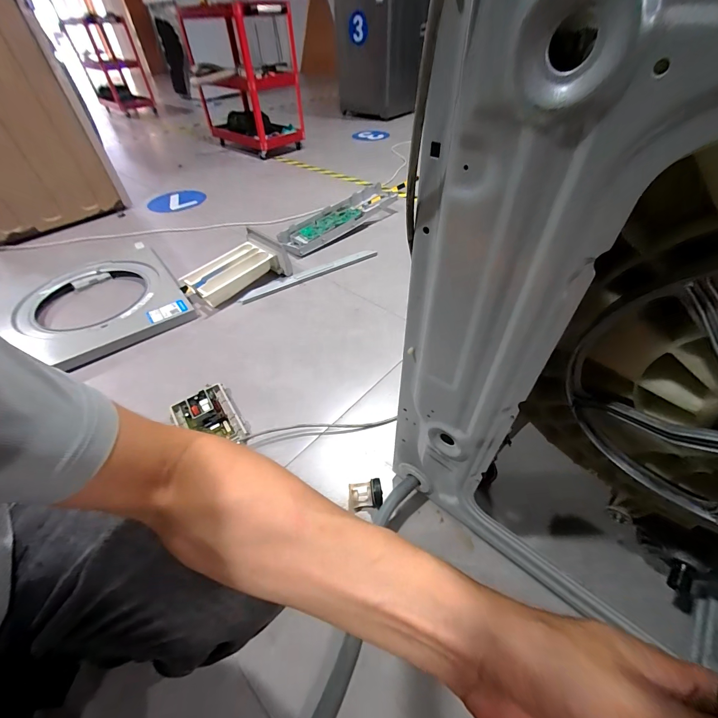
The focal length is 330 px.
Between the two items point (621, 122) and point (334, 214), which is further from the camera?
point (334, 214)

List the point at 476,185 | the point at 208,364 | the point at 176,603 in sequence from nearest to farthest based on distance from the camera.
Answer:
1. the point at 476,185
2. the point at 176,603
3. the point at 208,364

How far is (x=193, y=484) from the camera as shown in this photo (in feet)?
0.770

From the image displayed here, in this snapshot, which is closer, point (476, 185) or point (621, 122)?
point (621, 122)

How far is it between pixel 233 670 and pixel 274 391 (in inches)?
20.42

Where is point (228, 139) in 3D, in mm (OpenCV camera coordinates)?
(-862, -1452, 2184)

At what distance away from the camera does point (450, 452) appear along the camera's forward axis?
16.71 inches

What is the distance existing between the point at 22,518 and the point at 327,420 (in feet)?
1.654

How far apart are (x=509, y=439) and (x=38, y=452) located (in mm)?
745

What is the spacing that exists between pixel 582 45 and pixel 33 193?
1898 millimetres

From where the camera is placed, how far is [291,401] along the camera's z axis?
0.818 meters

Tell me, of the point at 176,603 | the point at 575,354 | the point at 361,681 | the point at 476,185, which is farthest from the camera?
the point at 361,681

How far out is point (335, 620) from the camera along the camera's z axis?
204 mm

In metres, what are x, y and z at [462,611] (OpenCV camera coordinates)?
(0.056, 0.136, 0.178)

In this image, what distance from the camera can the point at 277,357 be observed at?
0.904 m

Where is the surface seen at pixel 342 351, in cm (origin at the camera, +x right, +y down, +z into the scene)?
(-4.5, -2.1, 92.0)

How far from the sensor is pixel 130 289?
118.4cm

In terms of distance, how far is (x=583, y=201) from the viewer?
0.621 ft

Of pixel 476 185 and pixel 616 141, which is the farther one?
pixel 476 185

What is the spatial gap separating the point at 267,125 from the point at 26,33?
4.181 ft

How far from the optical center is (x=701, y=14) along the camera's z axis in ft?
0.423

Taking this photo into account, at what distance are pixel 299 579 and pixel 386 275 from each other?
1.079 m

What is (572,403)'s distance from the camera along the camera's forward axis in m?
0.334
